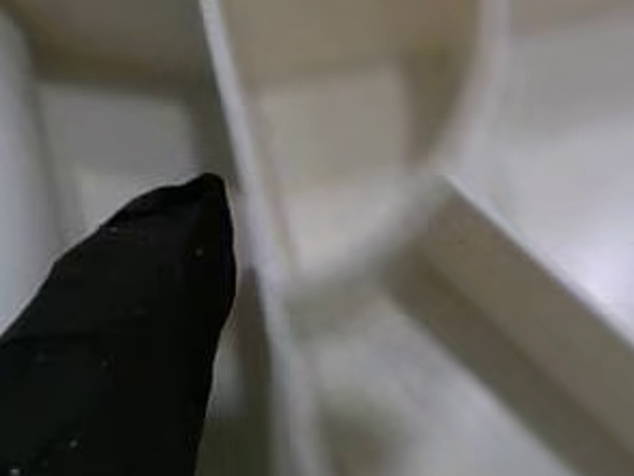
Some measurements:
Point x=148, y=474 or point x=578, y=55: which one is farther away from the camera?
Of point x=148, y=474 and point x=578, y=55, the more remote from the camera is point x=578, y=55.
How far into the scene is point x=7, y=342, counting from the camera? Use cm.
Point x=7, y=342 lies at roughly 7.3 centimeters from the camera.
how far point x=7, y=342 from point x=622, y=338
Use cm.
The segment joining point x=7, y=342 and point x=622, y=338 has a length of 6.3 centimeters.
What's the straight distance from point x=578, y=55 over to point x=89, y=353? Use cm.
A string stretched from point x=578, y=55 to point x=89, y=353 would measure 9.4 centimeters.
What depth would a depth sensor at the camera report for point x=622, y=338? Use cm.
Point x=622, y=338 has a depth from the camera of 9.7 centimeters.
